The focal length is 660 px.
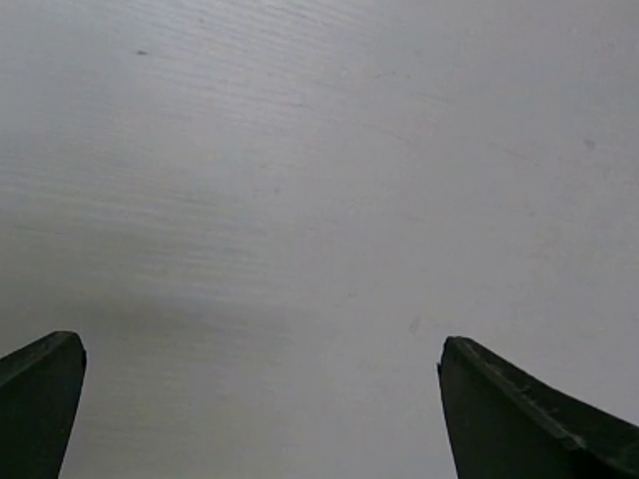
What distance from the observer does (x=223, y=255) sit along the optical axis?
271 mm

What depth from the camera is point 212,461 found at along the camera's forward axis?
11.54 inches

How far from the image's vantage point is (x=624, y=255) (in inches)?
13.65

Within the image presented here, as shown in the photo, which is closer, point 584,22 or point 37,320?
point 37,320

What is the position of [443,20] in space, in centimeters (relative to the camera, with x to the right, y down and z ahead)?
(5.1, -9.1, 27.9)

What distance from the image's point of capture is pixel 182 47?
24.5cm

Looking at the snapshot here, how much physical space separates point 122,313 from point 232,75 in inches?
4.12

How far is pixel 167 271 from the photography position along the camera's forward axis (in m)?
0.264

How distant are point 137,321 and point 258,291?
5.3 centimetres

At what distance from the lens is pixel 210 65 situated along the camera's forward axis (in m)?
0.251

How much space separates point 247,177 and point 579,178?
16.6 centimetres

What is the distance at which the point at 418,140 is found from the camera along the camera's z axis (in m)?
0.289

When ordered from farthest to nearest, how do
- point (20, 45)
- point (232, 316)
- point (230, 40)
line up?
1. point (232, 316)
2. point (230, 40)
3. point (20, 45)

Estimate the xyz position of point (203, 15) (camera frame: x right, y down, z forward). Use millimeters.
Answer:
(-43, -83, 246)

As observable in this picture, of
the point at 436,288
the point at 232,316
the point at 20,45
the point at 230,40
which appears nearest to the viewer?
the point at 20,45

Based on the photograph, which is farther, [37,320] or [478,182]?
[478,182]

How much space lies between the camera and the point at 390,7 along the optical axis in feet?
0.886

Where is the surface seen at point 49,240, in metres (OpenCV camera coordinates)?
(-0.104, 0.000, 0.245)

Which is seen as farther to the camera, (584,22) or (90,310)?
(584,22)

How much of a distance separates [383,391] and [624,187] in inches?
6.22

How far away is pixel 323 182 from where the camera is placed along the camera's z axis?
27.9cm

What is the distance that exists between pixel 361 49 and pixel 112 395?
0.580ft
